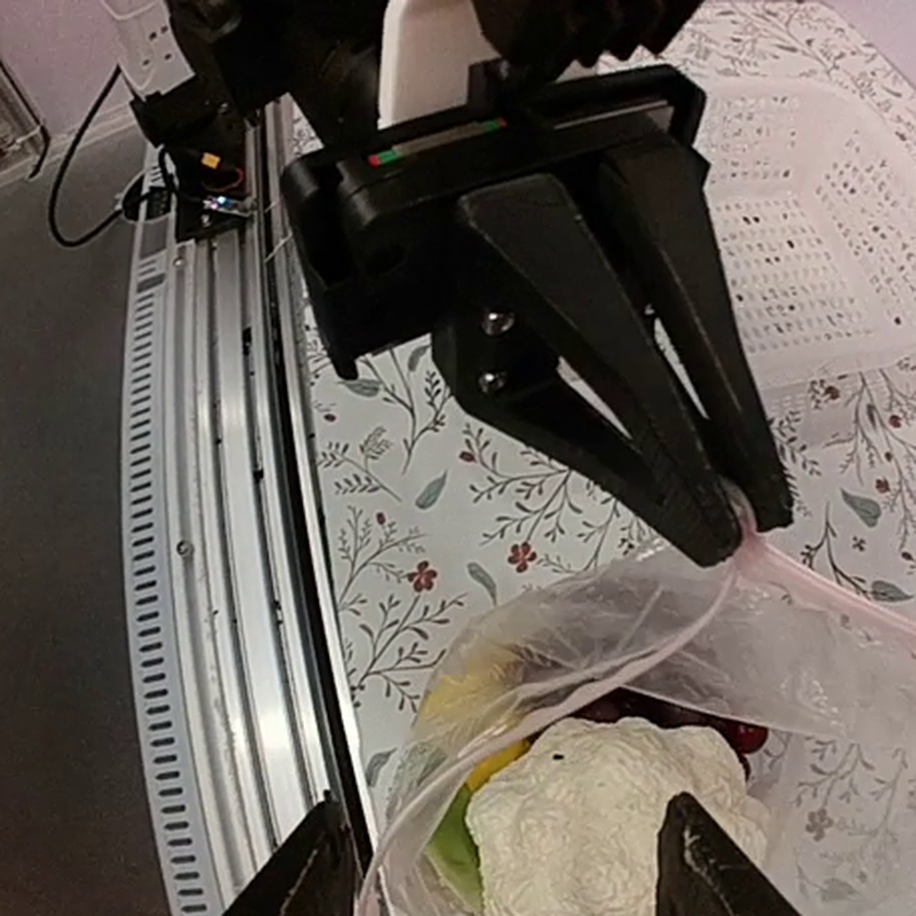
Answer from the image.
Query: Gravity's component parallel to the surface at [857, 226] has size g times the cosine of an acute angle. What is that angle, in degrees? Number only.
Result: 13
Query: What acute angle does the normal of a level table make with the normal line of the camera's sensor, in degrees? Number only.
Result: 26
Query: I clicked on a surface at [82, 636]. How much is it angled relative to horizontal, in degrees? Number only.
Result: 0
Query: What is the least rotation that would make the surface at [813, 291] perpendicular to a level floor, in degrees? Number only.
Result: 90
